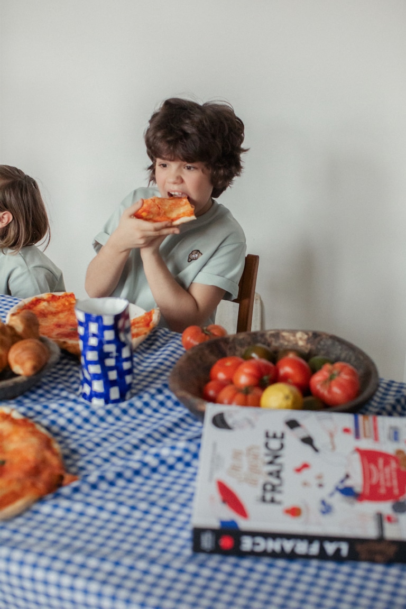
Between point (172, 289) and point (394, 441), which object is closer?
point (394, 441)

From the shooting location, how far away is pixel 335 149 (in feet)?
7.29

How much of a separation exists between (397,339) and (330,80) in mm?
1093

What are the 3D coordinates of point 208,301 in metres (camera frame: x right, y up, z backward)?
(0.02, 0.01, -1.79)

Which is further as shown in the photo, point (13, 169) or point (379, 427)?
point (13, 169)

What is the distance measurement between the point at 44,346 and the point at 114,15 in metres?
1.90

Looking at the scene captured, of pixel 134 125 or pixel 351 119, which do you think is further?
pixel 134 125

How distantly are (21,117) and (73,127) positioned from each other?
0.31 meters

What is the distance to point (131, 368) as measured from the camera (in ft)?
3.60

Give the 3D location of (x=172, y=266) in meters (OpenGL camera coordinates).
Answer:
(-0.10, 0.13, -1.88)

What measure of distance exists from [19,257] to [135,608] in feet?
5.15

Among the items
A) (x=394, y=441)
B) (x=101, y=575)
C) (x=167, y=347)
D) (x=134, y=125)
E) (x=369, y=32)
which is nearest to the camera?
(x=101, y=575)

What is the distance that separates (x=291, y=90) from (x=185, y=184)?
2.58 feet

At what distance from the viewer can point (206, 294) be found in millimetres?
1788

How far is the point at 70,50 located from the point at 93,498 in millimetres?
2329

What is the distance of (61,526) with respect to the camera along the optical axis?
79cm

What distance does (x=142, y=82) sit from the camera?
8.23 feet

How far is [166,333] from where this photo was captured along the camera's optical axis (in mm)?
1448

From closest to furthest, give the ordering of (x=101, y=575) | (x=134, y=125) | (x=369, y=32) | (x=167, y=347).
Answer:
(x=101, y=575) < (x=167, y=347) < (x=369, y=32) < (x=134, y=125)

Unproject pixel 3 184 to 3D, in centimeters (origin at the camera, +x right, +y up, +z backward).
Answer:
(-72, 44, -204)

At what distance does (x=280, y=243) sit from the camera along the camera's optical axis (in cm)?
246

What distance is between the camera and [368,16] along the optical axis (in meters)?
2.04

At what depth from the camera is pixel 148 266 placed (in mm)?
1665
